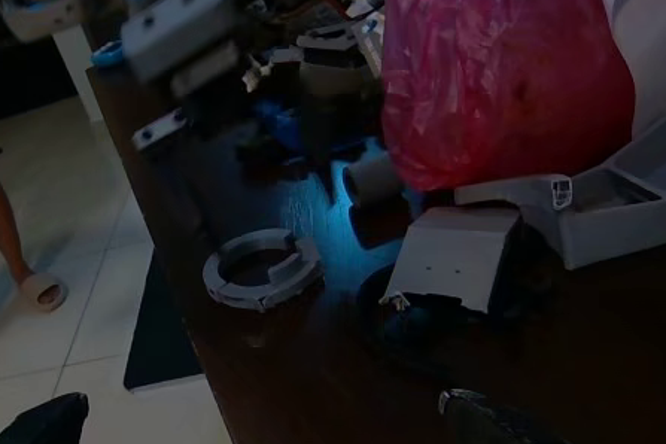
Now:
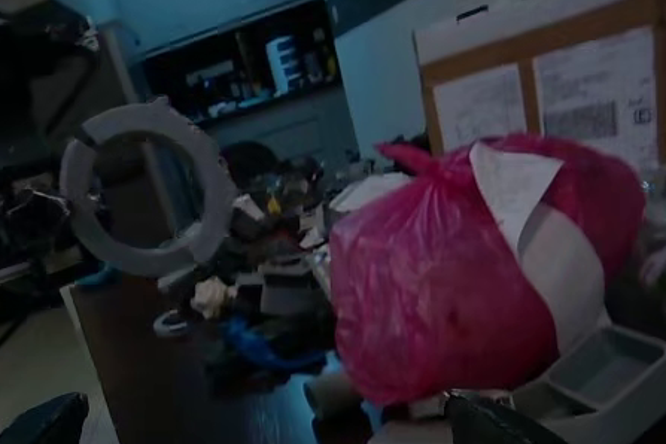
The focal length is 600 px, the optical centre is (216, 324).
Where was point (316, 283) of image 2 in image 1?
[362, 59]
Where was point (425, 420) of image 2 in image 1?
[472, 207]
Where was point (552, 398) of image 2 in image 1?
[612, 186]
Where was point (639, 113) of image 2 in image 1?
out of view
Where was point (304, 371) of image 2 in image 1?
[341, 158]
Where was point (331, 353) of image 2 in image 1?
[372, 139]
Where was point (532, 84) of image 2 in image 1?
out of view
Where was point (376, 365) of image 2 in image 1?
[424, 147]
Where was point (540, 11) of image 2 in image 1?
out of view
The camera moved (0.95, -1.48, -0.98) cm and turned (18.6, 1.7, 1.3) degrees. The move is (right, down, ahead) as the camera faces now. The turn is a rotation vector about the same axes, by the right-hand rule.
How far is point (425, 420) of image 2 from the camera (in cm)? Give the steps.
Same point in image 1: (472, 207)
Lens distortion: small
With the camera's turn undone = (472, 207) rotated by (-18.6, -1.7, -1.3) degrees = (448, 398)
Disparity in x = 448 - 425 = 23 px
Pixels from centre = 448 - 216 = 232 px
Depth = (focal length · move right - pixels from centre · move ahead) / disparity = (600 · 0.95 - 232 · (-0.98)) / 23 = (570 - (-227.36)) / 23 = 797.36 / 23 = 34.7 cm
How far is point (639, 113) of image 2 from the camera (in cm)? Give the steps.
Same point in image 1: out of view, so can't triangulate
Estimated depth ≈ 52.8 cm
